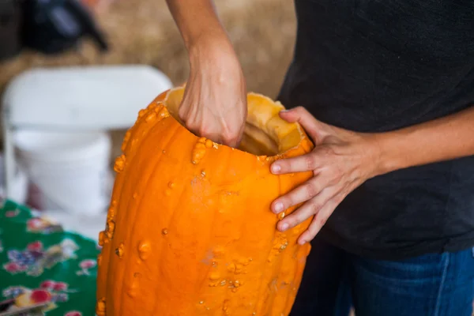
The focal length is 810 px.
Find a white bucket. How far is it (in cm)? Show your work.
Location: (67, 169)
Opposite edges: (15, 135), (109, 197)
Apparent span = √((109 − 15)² + (197 − 135)²) = 113 px
True span ≈ 34.0 cm
Distance from the camera = focal length × true span / apparent span = 810 × 34.0 / 113 = 243.7 cm
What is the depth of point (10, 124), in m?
2.135
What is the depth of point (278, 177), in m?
1.050
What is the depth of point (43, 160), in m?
2.335
